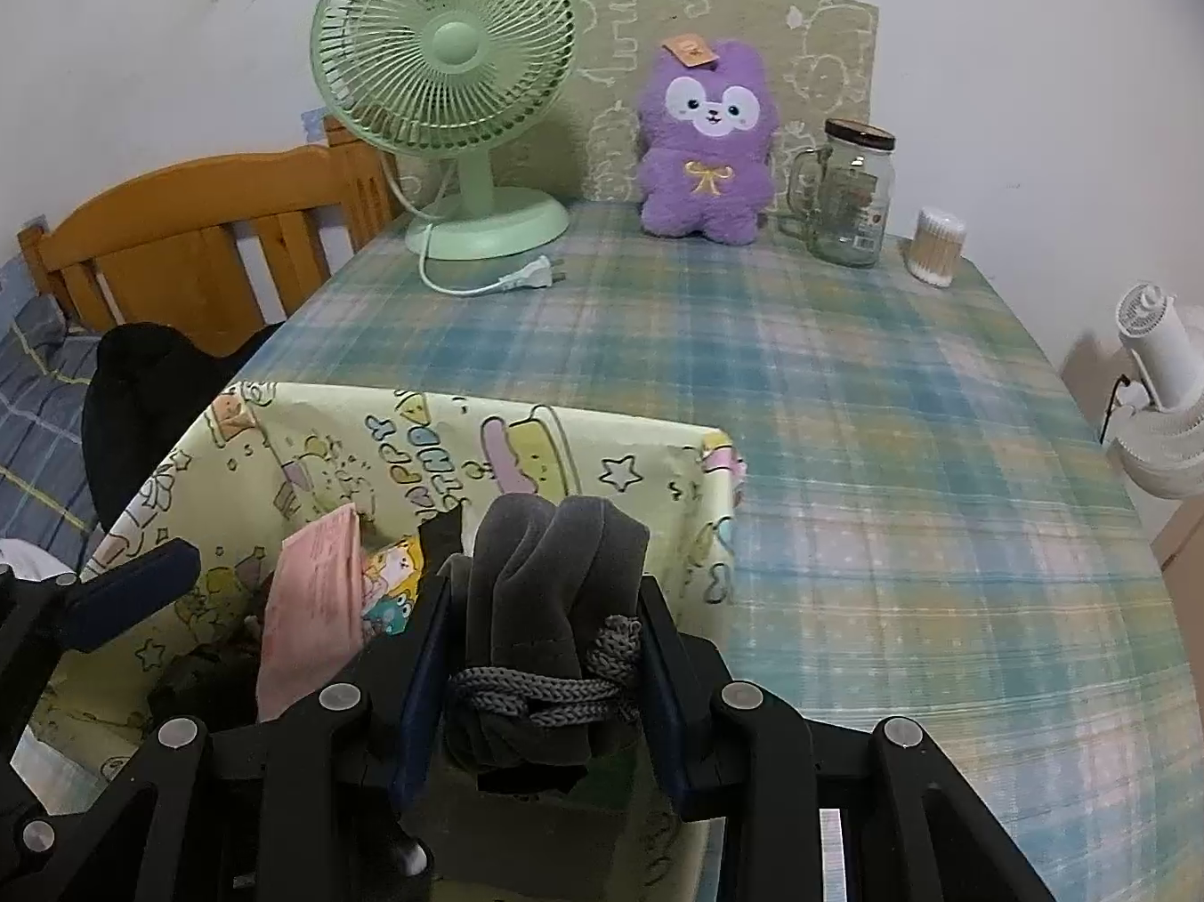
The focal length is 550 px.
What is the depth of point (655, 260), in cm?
46.1
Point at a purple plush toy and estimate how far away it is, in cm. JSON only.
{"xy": [708, 120], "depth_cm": 42.0}
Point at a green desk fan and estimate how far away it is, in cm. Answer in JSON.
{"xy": [441, 36], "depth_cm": 30.7}
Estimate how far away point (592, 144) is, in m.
0.539
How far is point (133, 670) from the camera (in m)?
0.143
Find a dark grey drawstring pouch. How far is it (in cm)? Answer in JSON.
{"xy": [540, 695], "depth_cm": 8.5}
